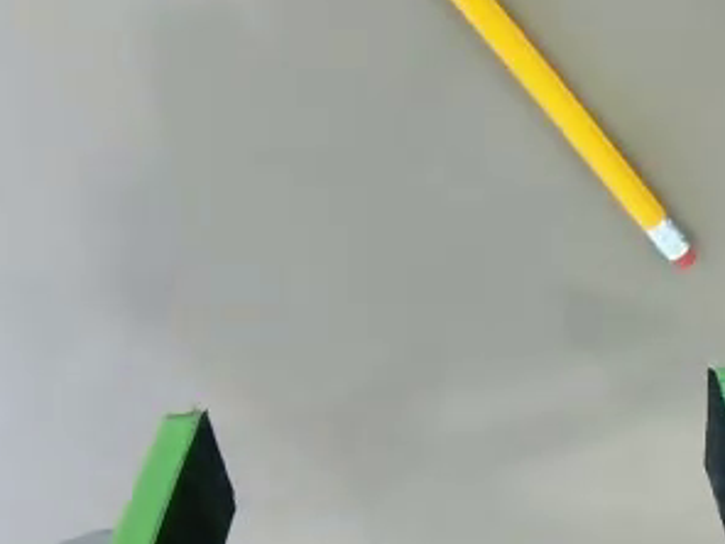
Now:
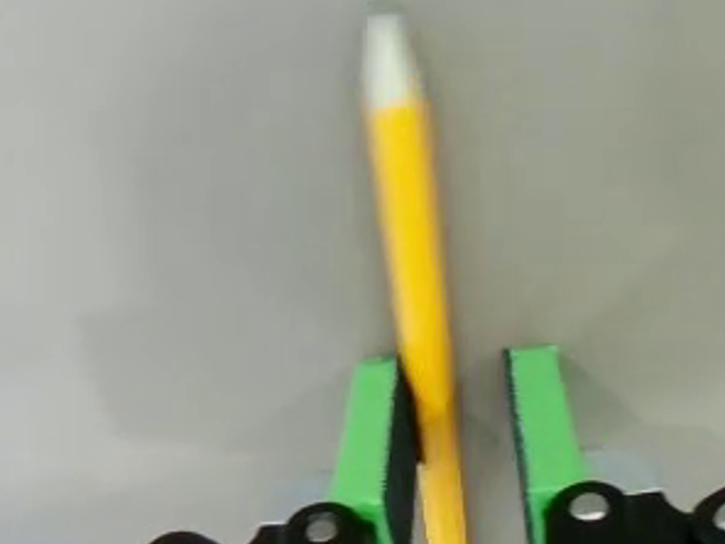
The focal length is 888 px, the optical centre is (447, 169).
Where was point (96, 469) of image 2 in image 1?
[221, 73]
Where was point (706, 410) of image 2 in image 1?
out of view
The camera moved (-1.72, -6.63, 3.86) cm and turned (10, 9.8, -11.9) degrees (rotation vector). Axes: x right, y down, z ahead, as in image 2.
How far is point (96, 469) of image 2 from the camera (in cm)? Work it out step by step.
Match in image 1: (221, 73)
Lens distortion: too large to triangulate
Estimated depth ≈ 17.3 cm
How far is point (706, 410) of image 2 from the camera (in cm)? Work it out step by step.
Match in image 1: out of view, so can't triangulate
Estimated depth ≈ 16.0 cm
